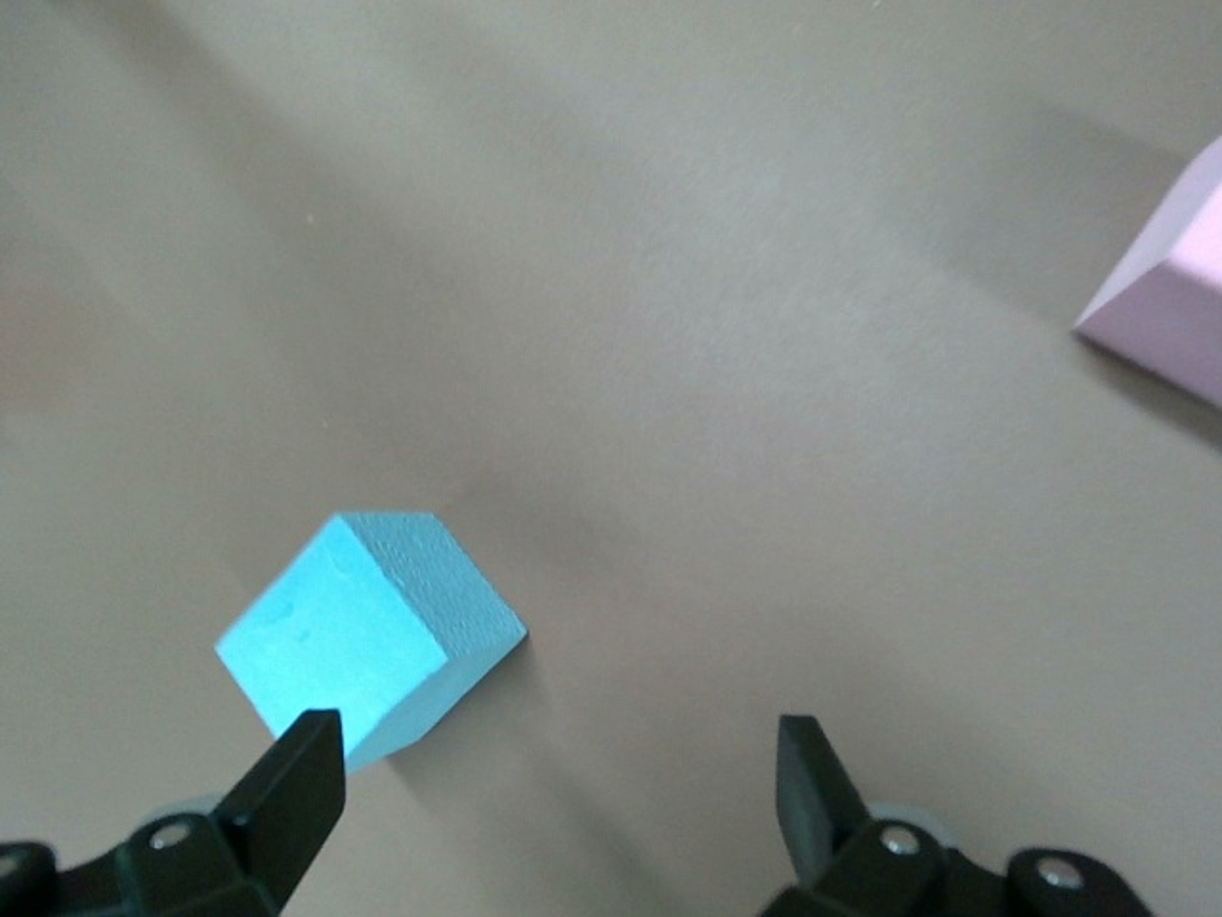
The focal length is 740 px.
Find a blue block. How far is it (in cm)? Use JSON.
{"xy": [379, 625], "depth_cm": 22.5}
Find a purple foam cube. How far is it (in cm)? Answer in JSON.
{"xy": [1156, 314], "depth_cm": 19.4}
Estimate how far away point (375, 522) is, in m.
0.248
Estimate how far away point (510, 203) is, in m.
0.286
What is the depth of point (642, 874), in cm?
25.7
